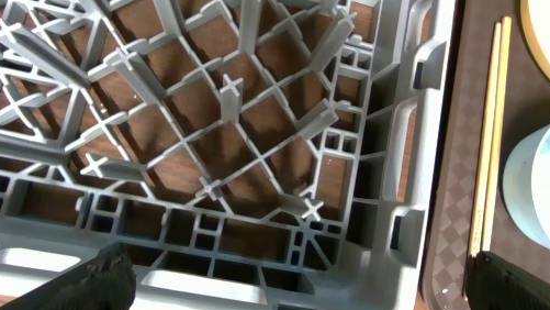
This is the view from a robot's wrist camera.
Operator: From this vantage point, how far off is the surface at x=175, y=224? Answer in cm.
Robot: 25.6
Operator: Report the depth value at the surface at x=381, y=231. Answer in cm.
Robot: 20.3
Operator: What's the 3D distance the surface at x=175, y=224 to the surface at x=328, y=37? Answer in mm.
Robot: 165
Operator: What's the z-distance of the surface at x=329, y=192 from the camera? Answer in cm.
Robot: 27.0
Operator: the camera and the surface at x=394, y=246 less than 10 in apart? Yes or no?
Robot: Yes
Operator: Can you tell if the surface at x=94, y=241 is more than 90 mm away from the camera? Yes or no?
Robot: Yes
